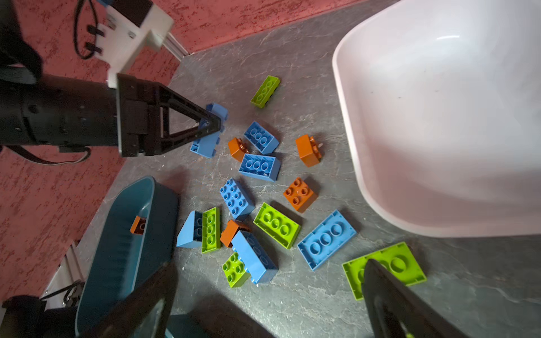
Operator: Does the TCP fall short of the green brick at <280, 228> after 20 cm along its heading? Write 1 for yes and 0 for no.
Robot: 0
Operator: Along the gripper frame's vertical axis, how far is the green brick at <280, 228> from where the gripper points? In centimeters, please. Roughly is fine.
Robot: Move 10 cm down.
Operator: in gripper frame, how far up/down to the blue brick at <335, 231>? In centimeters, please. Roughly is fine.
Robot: You'd move 8 cm down.
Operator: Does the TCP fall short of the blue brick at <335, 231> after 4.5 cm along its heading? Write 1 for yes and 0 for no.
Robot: 1
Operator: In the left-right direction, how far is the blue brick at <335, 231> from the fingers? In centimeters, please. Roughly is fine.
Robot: That's 8 cm to the right.
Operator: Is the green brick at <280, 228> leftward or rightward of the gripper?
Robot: Right.
